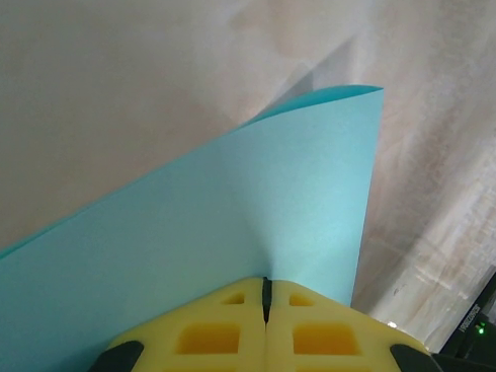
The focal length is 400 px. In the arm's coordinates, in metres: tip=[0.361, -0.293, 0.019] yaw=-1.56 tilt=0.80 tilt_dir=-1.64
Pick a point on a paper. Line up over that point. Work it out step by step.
Paper: at (266, 201)
Going straight down, the gripper lands at: (257, 294)
Error right in the picture ≈ 0.001 m
Error up in the picture ≈ 0.027 m
Picture right, in the arm's axes = (cos(yaw), sin(yaw)) = (cos(-1.56), sin(-1.56)) = (0.011, -1.000)
Picture up, in the arm's axes = (-sin(yaw), cos(yaw)) = (1.000, 0.011)
Move = error right · picture right + error up · picture up = 0.001 · (0.011, -1.000) + 0.027 · (1.000, 0.011) = (0.027, -0.001) m
Target = tip + move = (0.361, -0.293) + (0.027, -0.001) = (0.388, -0.294) m
Distance to move = √(0.027² + (-0.001)²) = 0.027 m
Lined up before moving (within 0.02 m)? 0.027 ≥ 0.02, so no
